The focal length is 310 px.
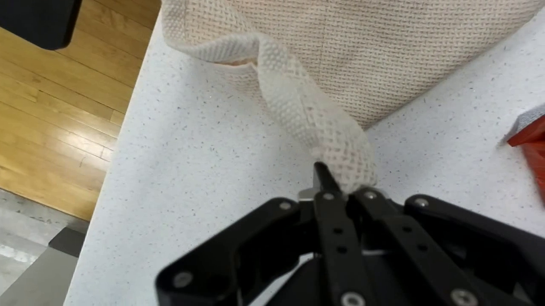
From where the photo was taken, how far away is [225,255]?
0.304ft

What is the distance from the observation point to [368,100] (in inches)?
12.21

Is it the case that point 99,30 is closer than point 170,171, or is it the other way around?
point 170,171

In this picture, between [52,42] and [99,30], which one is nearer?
[52,42]

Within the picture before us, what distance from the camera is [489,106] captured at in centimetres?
31.5

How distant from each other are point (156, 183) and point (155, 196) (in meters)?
0.019

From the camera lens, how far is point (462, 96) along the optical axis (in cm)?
31.1

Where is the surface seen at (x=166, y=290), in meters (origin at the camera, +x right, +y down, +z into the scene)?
(-0.028, 0.036, 0.080)

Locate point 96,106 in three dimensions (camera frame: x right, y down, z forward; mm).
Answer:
(-701, -169, 1221)

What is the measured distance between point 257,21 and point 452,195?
28.7cm

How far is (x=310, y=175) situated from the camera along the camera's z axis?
0.349 meters

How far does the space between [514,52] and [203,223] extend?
374 millimetres

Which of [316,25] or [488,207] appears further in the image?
[488,207]

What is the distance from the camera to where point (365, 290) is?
7.2 cm

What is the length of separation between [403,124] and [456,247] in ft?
0.751

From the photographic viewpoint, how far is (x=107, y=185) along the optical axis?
0.361m

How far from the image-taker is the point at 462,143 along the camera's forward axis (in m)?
0.331

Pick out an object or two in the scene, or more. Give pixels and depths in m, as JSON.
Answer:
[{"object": "cloth", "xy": [405, 55], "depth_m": 0.293}]
